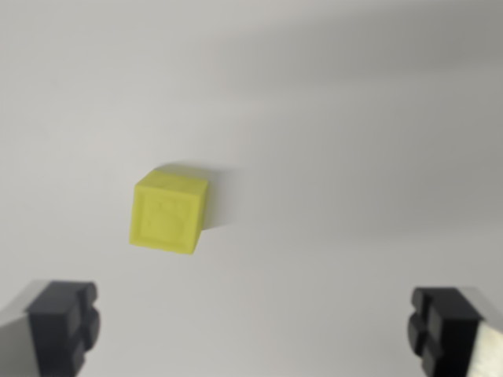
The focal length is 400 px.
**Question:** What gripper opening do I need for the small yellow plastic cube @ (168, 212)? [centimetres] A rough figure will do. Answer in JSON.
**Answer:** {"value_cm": 6}

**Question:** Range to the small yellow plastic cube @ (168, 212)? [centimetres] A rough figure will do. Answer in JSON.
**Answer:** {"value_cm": 33}

